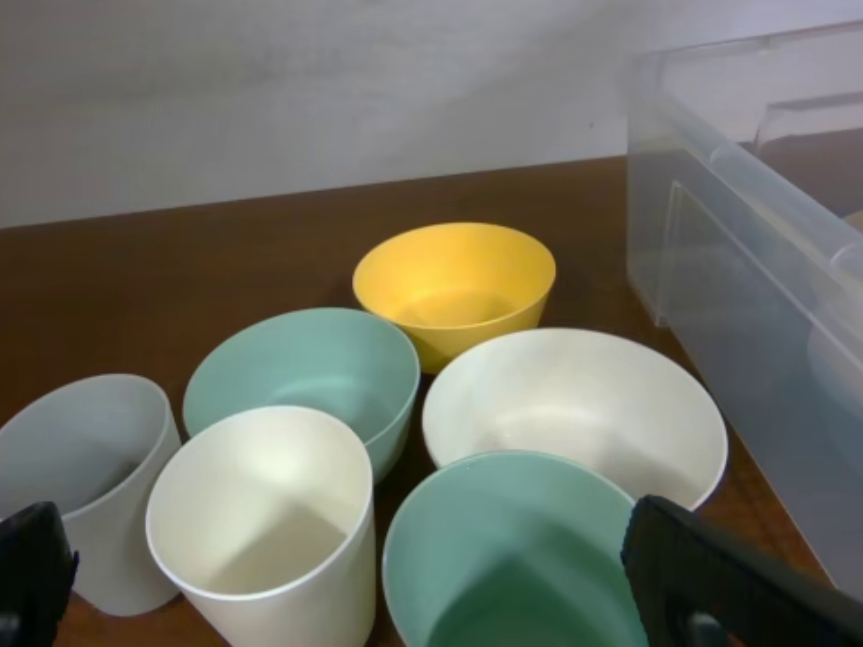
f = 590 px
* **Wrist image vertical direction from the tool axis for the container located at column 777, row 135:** Up.
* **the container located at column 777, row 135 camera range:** 35.5 cm.
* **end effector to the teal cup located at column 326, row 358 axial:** 23.1 cm.
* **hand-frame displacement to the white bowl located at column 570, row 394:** Right by 11.0 cm, down by 8.9 cm, forward by 17.9 cm.
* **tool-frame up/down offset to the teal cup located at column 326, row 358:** Down by 9.8 cm.
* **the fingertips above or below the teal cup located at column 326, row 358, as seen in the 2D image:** Below.
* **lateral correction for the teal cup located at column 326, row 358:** Left.
